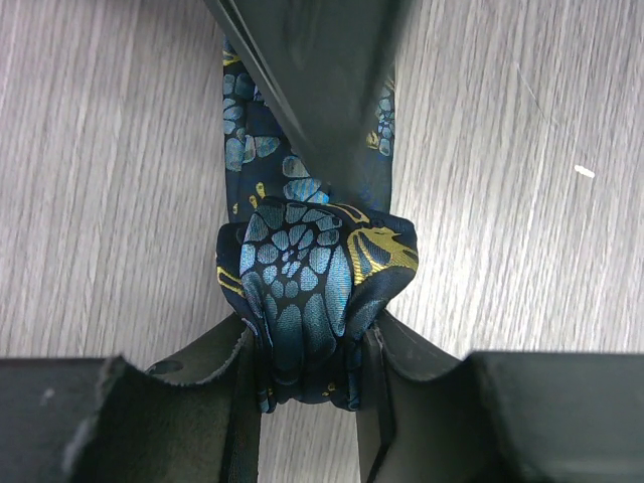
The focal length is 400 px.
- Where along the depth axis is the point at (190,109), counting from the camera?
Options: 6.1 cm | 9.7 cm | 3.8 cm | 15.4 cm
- 15.4 cm
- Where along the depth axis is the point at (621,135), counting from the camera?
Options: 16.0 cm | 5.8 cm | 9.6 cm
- 16.0 cm
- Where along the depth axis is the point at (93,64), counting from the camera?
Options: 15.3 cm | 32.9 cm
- 15.3 cm
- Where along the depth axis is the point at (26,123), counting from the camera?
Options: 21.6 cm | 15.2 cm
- 15.2 cm
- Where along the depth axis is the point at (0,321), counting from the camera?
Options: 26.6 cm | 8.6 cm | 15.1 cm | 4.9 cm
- 15.1 cm
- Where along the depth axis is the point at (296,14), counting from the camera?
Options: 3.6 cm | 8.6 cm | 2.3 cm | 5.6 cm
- 8.6 cm
